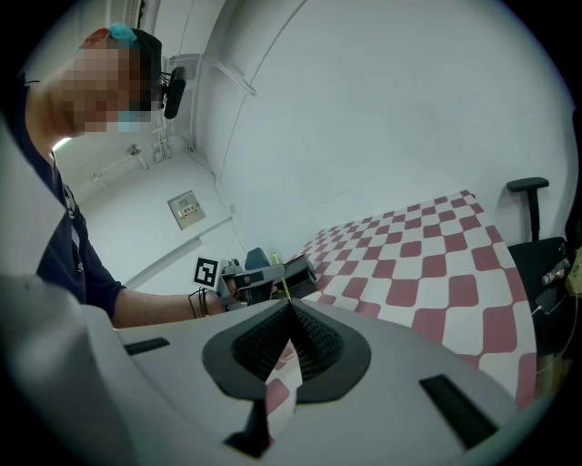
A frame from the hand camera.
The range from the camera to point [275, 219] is 1550 mm.
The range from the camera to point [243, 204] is 1932 mm.
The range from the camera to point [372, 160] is 614 mm.
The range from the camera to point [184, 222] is 1917 mm.
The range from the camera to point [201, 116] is 1439 mm.
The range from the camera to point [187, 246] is 1931 mm.
